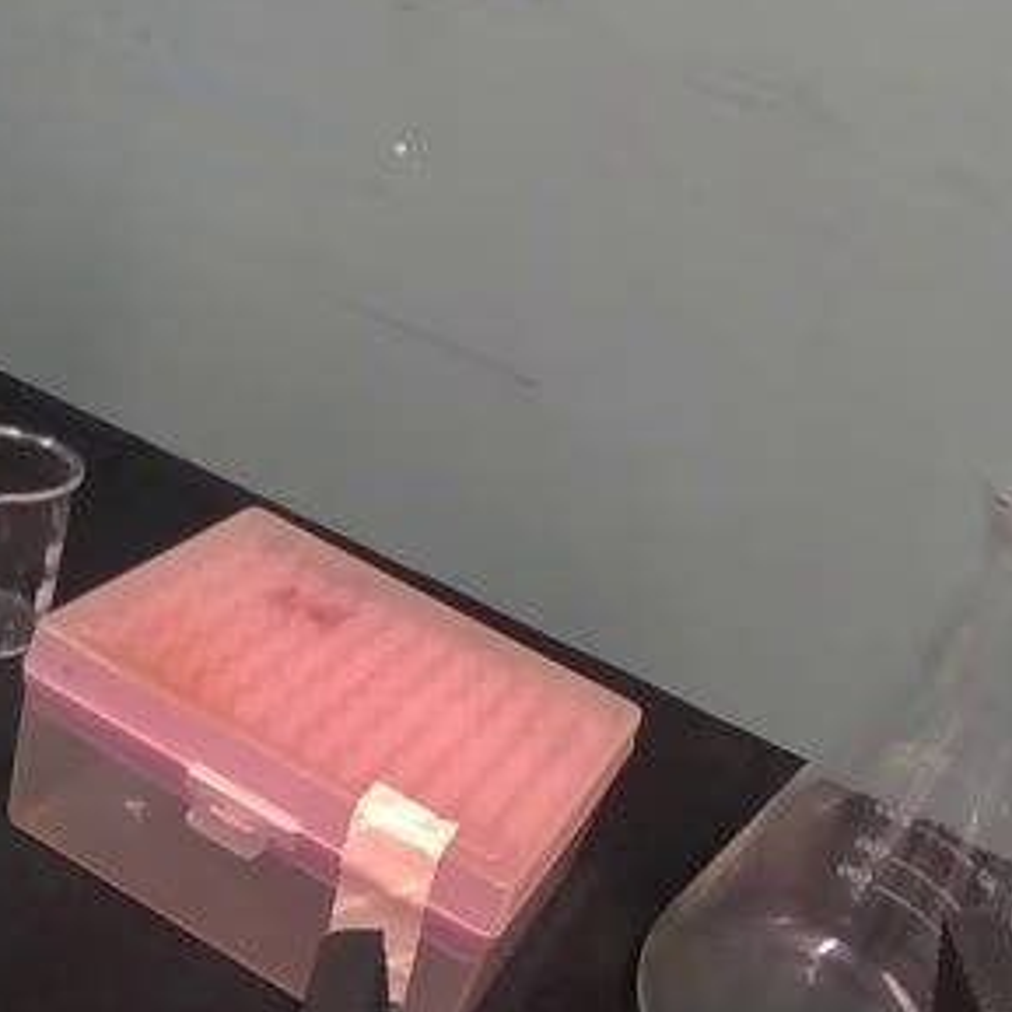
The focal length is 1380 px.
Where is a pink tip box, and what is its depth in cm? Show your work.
Pixel: (257, 677)
Opposite edges: (63, 608), (543, 898)
Span in pixels = √((543 - 63)² + (898 - 608)²) = 561 px
True span ≈ 11.7 cm
Depth = focal length × true span / span in pixels = 1380 × 11.7 / 561 = 28.8 cm
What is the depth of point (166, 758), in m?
0.279
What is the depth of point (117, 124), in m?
0.743
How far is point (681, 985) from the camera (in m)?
0.302
